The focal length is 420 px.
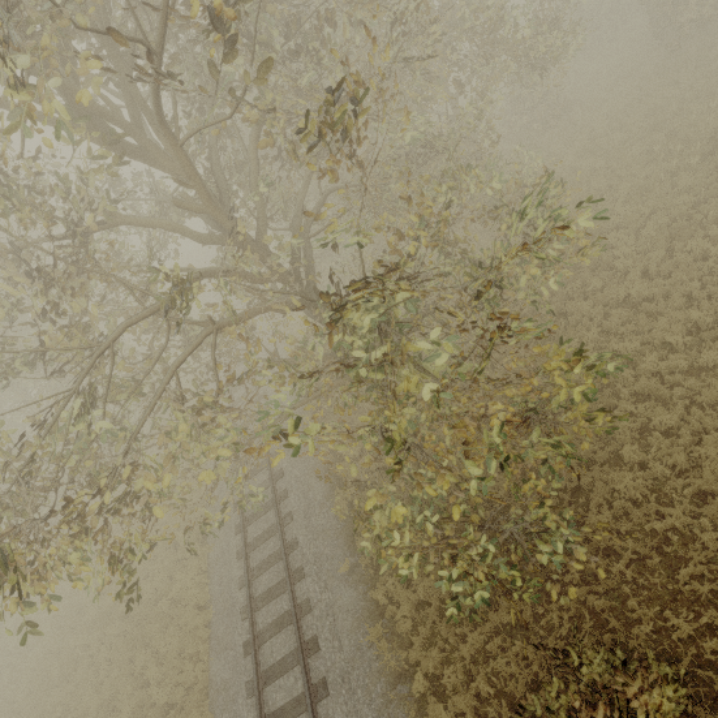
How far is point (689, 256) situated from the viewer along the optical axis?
12.4 meters

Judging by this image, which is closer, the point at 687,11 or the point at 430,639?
the point at 430,639

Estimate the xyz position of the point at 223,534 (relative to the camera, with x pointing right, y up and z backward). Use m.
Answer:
(-5.15, -6.74, -15.91)

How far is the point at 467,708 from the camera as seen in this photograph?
873 cm

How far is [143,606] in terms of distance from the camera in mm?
15607

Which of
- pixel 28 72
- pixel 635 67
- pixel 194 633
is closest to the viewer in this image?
pixel 28 72

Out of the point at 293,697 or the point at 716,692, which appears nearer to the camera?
the point at 716,692

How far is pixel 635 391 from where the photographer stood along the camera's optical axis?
36.6 feet

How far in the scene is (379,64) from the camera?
1154cm

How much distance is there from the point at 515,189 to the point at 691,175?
20.6ft

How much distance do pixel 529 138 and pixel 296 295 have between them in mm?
20901

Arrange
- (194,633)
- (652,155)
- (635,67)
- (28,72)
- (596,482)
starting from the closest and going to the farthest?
(28,72)
(596,482)
(194,633)
(652,155)
(635,67)

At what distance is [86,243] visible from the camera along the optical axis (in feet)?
25.8

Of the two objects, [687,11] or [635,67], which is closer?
[687,11]

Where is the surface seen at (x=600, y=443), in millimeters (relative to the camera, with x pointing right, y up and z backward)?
(6348, -2239, -10641)

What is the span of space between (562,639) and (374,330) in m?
8.06

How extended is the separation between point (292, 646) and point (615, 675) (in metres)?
8.30

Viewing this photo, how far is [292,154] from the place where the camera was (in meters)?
5.70

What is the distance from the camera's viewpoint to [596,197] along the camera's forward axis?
650 inches

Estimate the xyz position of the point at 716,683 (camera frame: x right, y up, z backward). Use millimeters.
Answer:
(6465, -5877, -7092)

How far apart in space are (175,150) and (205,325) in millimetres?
2883

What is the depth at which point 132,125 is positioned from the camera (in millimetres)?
7836

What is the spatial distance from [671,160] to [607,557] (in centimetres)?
1423
